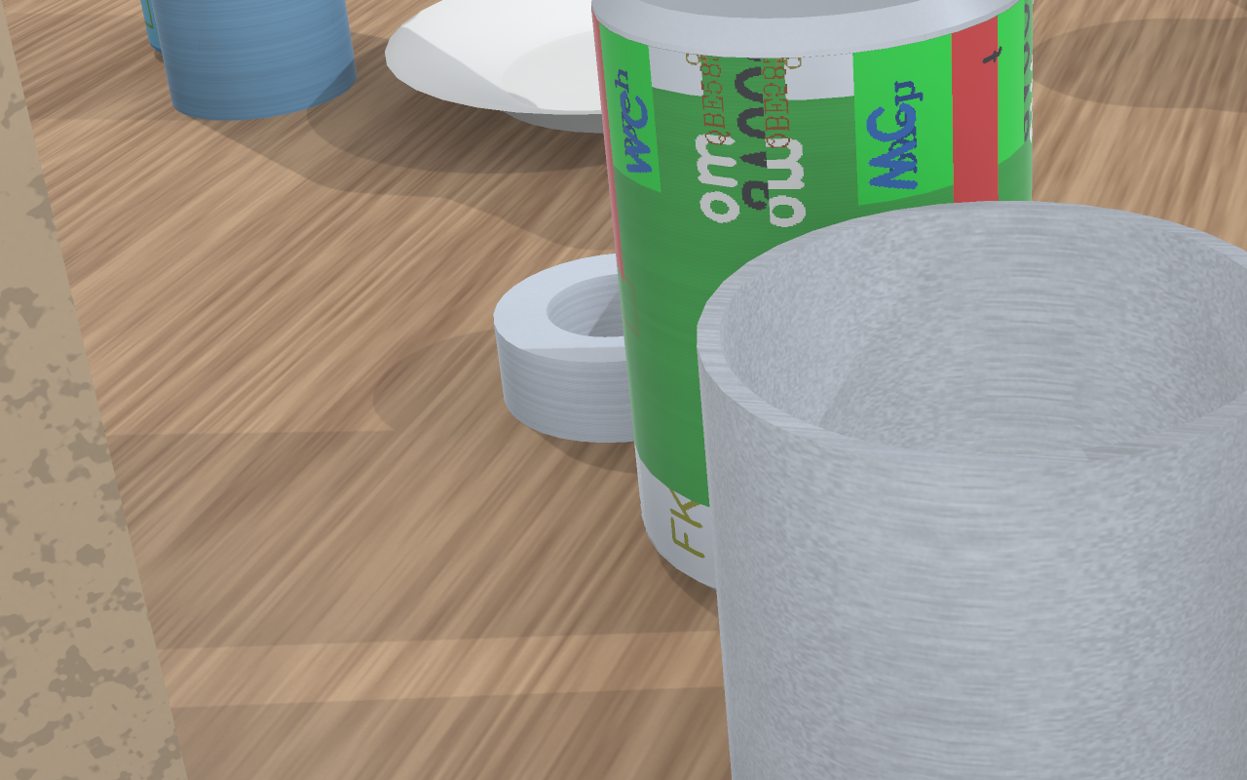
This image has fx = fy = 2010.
Q: Not the pixel distance, the real one: how far is point (695,290) from point (942,389), in centimeters? Write numbers in words.
A: five centimetres
Q: How far from point (962,13) is point (1038,16), in centimeters? Write numbers in words.
A: thirty-five centimetres
Q: Estimate how far from the lens point (933,127) is. [centimeters] Write numbers in words.
A: thirty-two centimetres
Q: What distance separates point (57,544) from the camera, in centimeters? Write numbers in words.
A: twenty-three centimetres
Q: Can you tell if point (695,290) is more than 60 centimetres away from the camera? Answer yes or no.
A: no
Q: From the viewpoint of this shot, is point (942,389) under 20 centimetres away? Answer yes or no.
A: no
Q: Does the camera see point (785,290) from a shorter distance than point (1038,16)? Answer yes or no.
A: yes
